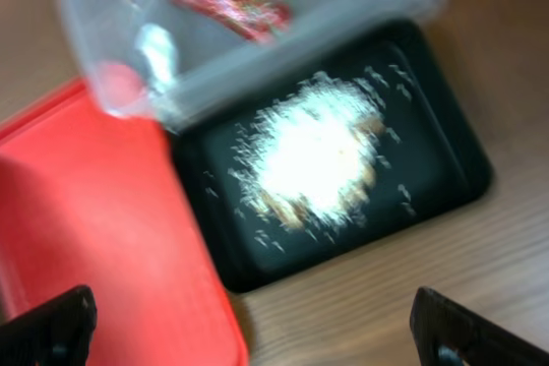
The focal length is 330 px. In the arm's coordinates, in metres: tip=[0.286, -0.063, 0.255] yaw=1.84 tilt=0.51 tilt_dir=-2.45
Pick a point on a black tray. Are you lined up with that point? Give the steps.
Black tray: pixel (440, 169)
Where the gripper would land: (309, 224)
Offset right in the image ≈ 0.127 m
Offset up in the image ≈ 0.056 m
Image right, in the arm's axes = (cos(yaw), sin(yaw)) = (cos(1.84), sin(1.84)) = (-0.266, 0.964)
Image up, in the arm's axes = (-sin(yaw), cos(yaw)) = (-0.964, -0.266)
Move = offset right × image right + offset up × image up = 0.127 × (-0.266, 0.964) + 0.056 × (-0.964, -0.266) = (-0.088, 0.108) m
Target = tip + move = (0.286, -0.063) + (-0.088, 0.108) = (0.198, 0.045) m
Length of the move = √((-0.088)² + 0.108²) = 0.139 m
Lined up (within 0.02 m)? 0.139 ≥ 0.02, so no
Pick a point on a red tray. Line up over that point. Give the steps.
Red tray: pixel (85, 219)
Where the gripper would land: (309, 224)
Offset right in the image ≈ -0.284 m
Offset up in the image ≈ -0.002 m
Image right, in the arm's axes = (cos(yaw), sin(yaw)) = (cos(1.84), sin(1.84)) = (-0.266, 0.964)
Image up, in the arm's axes = (-sin(yaw), cos(yaw)) = (-0.964, -0.266)
Move = offset right × image right + offset up × image up = -0.284 × (-0.266, 0.964) + (-0.002) × (-0.964, -0.266) = (0.077, -0.273) m
Target = tip + move = (0.286, -0.063) + (0.077, -0.273) = (0.363, -0.336) m
Length of the move = √(0.077² + (-0.273)²) = 0.284 m
Already lined up (within 0.02 m)? 0.284 ≥ 0.02, so no
